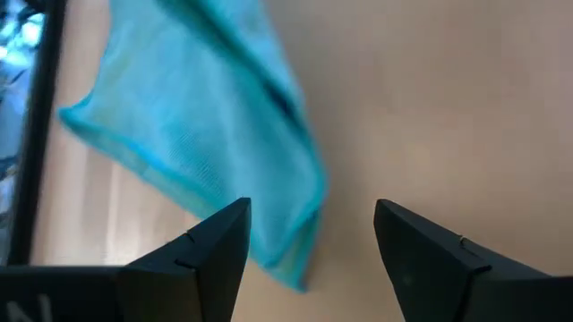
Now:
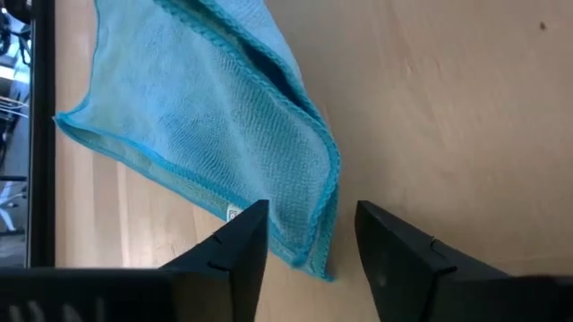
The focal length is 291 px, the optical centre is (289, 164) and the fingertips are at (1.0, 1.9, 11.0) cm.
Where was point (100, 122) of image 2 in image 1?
[102, 120]
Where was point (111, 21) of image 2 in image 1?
[124, 29]
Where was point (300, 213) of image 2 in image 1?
[284, 228]
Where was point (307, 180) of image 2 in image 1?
[293, 197]
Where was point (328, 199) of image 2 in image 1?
[311, 216]
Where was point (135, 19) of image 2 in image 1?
[149, 30]
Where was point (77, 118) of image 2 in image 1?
[78, 115]
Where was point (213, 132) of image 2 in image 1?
[212, 147]
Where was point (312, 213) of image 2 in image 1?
[294, 229]
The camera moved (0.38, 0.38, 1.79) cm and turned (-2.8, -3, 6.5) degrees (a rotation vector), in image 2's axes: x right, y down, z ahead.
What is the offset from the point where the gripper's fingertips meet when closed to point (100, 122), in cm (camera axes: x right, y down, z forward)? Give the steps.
In image 1: (102, 120)
Lens distortion: small
Corrected for the turn = (102, 120) rotated by (2.8, 3, -6.5) degrees = (117, 127)
Shift in x = 117 - 100 = 17 px
Pixels from centre = 117 - 289 = -172 px
Depth = (focal length · move right - pixels from centre · move ahead) / shift = (291 · 0.38 - (-172) · 1.79) / 17 = (110.58 - (-307.88)) / 17 = 418.46 / 17 = 24.6 cm
Right of the camera = (x - centre x) · depth / focal length = (100 - 289) · 24.6 / 291 = -16.0 cm
Down from the camera = (y - centre y) · depth / focal length = (122 - 164) · 24.6 / 291 = -3.6 cm
From the fingertips = (right, down, depth) - fingertips = (-16.0, -3.6, 24.6) - (1.0, 1.9, 11.0) = (-17.0, -5.5, 13.6) cm
Is that point where the fingertips would close? no
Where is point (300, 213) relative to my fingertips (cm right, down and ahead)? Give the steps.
In image 1: (284, 228)
Lens distortion: small
Corrected for the turn = (284, 228) rotated by (2.8, 3, -6.5) degrees = (306, 213)
Shift in x = 306 - 300 = 6 px, too small to triangulate
Depth ≈ 12.1 cm
Right of the camera = (x - centre x) · depth / focal length = (300 - 289) · 12.1 / 291 = 0.5 cm
Down from the camera = (y - centre y) · depth / focal length = (213 - 164) · 12.1 / 291 = 2.0 cm
From the fingertips = (right, down, depth) - fingertips = (0.5, 2.0, 12.1) - (1.0, 1.9, 11.0) = (-0.5, 0.1, 1.1) cm
Is that point where the fingertips would close? maybe
